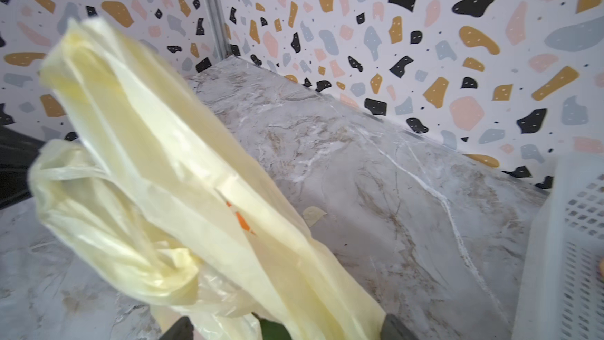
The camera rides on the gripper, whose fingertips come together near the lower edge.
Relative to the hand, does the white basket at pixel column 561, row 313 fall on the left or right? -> Right
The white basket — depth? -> 0.194 meters
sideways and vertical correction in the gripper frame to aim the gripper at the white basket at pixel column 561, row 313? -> 0.232 meters right, then 0.084 meters down
